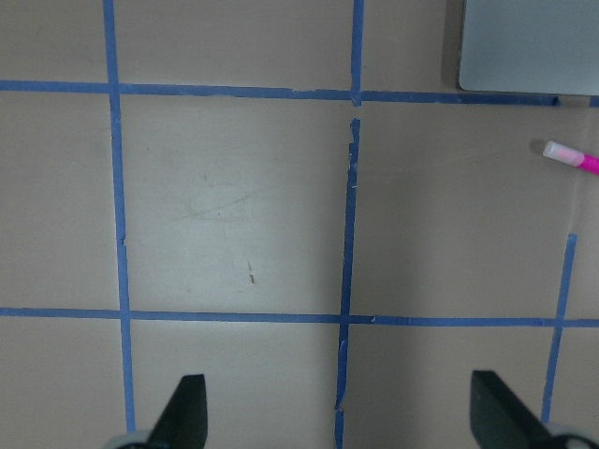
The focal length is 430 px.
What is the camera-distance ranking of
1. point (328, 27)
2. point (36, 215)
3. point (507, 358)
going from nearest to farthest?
1. point (328, 27)
2. point (36, 215)
3. point (507, 358)

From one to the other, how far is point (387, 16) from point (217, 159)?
21.8cm

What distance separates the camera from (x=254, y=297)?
1.565ft

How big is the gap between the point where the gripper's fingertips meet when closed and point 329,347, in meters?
0.340

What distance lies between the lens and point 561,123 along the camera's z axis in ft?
1.450

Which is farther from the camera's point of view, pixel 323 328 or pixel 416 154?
pixel 323 328

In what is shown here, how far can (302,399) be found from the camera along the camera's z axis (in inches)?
19.81

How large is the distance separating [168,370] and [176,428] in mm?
413

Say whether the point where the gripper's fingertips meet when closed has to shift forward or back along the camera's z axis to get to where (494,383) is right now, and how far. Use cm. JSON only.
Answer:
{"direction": "back", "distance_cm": 2.8}

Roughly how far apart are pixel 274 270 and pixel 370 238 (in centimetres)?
10.9

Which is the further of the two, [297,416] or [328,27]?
[297,416]

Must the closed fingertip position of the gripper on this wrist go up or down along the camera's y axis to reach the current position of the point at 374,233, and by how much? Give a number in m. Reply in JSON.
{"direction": "up", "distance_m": 0.050}

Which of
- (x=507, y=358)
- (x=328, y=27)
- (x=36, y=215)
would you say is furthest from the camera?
(x=507, y=358)

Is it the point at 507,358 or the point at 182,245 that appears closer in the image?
the point at 182,245

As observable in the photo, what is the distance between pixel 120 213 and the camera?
17.91 inches

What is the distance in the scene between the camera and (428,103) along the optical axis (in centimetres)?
43.6

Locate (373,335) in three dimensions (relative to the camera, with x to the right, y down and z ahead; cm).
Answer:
(8.1, 12.3, 48.8)

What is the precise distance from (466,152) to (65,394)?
1.707ft

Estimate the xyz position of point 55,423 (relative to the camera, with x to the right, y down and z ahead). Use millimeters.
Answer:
(-288, 231, 505)

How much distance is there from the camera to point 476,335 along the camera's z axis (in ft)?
1.606

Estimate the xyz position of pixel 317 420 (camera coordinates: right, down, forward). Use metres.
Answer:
(0.018, 0.228, 0.509)

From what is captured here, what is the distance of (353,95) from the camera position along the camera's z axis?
434 mm

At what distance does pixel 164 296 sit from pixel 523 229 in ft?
1.296

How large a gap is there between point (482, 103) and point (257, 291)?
11.99 inches

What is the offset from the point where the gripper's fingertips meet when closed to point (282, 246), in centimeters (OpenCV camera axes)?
(-3.4, -3.6, 30.5)

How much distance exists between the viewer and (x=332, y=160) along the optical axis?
44.7cm

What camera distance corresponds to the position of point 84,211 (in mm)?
454
